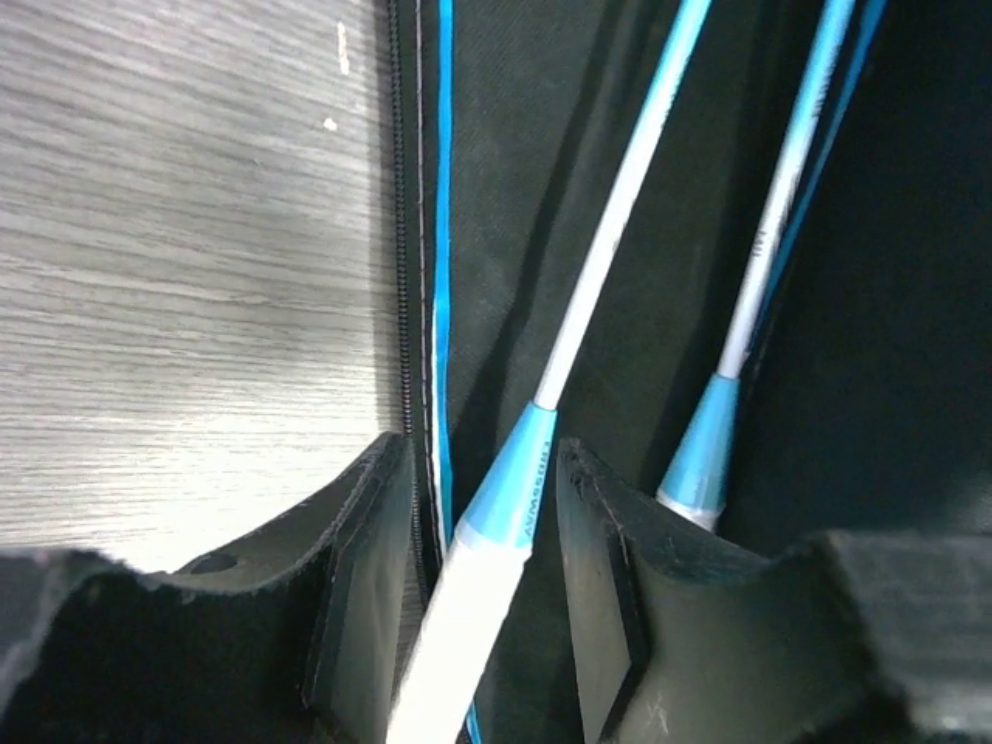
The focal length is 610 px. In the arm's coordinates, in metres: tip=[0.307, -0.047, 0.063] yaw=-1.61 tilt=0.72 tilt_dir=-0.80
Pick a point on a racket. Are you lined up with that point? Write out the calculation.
Racket: at (568, 326)
Going straight down, the gripper lands at: (401, 383)
Offset right in the image ≈ 0.044 m
Offset up in the image ≈ 0.018 m
Image right, in the arm's axes = (cos(yaw), sin(yaw)) = (cos(-1.61), sin(-1.61)) = (-0.039, -0.999)
Image up, in the arm's axes = (-sin(yaw), cos(yaw)) = (0.999, -0.039)
Move = offset right × image right + offset up × image up = 0.044 × (-0.039, -0.999) + 0.018 × (0.999, -0.039) = (0.016, -0.045) m
Target = tip + move = (0.307, -0.047) + (0.016, -0.045) = (0.323, -0.092) m
Distance to move = √(0.016² + (-0.045)²) = 0.048 m
Lined up (within 0.02 m)? 0.048 ≥ 0.02, so no
